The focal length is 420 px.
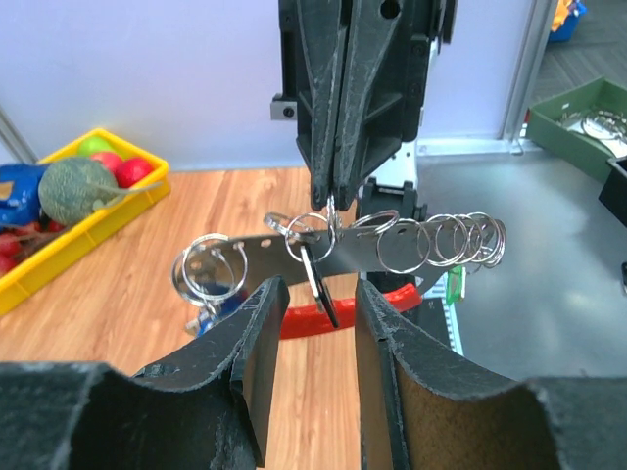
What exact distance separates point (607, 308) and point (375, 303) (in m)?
0.582

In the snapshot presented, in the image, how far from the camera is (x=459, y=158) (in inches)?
31.66

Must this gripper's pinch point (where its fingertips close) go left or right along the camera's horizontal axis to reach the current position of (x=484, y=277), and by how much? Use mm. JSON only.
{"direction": "right", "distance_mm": 248}

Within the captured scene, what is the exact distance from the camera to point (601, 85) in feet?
2.675

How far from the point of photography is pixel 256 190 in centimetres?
80.2

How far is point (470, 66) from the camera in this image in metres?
0.732

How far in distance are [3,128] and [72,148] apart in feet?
0.516

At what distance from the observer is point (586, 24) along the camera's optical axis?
293.8cm

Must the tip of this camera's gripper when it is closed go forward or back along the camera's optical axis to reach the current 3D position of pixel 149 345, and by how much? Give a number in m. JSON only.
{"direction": "forward", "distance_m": 0.446}

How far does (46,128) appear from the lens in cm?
88.8

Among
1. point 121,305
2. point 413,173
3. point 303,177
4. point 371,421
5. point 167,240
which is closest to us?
point 371,421

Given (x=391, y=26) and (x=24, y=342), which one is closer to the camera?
(x=391, y=26)

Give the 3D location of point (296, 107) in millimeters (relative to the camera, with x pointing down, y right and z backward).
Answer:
(-67, -9, -222)

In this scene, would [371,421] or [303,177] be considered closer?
[371,421]

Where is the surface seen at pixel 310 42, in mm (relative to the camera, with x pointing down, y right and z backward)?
(-76, -1, -167)

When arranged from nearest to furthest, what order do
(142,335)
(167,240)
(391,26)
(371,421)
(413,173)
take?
(371,421) → (391,26) → (413,173) → (142,335) → (167,240)

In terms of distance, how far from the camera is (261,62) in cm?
76.2

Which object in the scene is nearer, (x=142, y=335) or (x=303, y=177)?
(x=142, y=335)

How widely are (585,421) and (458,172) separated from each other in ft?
2.607

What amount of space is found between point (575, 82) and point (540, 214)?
227.7cm

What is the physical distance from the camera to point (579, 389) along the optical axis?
0.032m

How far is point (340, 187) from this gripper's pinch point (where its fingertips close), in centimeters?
3.7

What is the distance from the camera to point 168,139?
35.22 inches

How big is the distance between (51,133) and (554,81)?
2.631 metres

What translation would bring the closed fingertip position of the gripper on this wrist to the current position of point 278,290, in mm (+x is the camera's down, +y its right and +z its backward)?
(-2, -12, 15)

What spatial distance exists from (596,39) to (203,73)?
10.022 feet

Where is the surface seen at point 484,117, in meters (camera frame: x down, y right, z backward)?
(-0.225, 0.329, -0.808)
